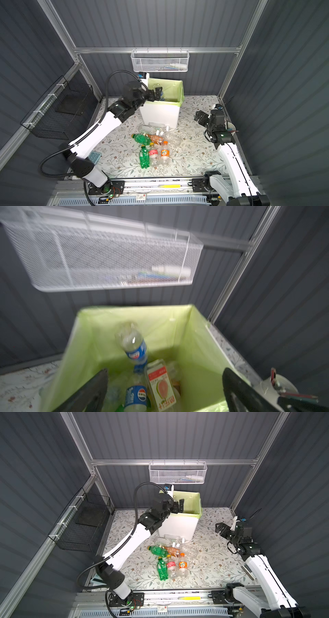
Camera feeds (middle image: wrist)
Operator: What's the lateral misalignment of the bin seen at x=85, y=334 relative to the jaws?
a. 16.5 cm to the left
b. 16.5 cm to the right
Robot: a
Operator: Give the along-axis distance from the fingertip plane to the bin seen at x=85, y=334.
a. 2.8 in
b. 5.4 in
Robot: b
